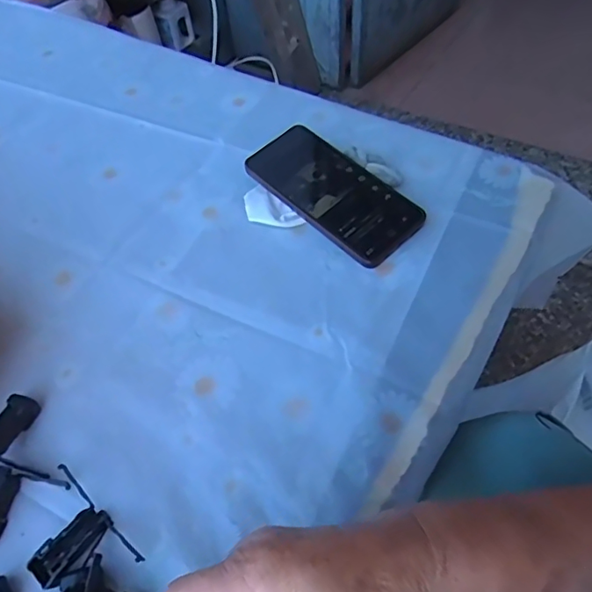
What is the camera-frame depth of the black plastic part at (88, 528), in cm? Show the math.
Opposite edges: (59, 464), (140, 562)
Real span across the view ≈ 7.7 cm
Span in pixels = sqrt((140 - 59)^2 + (562 - 464)^2) = 127 px
Focal length ≈ 520 px
Distance = focal length * real span / span in pixels = 520 * 7.7 / 127 = 31.5 cm
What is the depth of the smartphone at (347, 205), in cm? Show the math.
Opposite edges: (268, 143), (402, 244)
Real span across the view ≈ 15.3 cm
Span in pixels = sqrt((402 - 268)^2 + (244 - 143)^2) = 168 px
Distance = focal length * real span / span in pixels = 520 * 15.3 / 168 = 47.4 cm
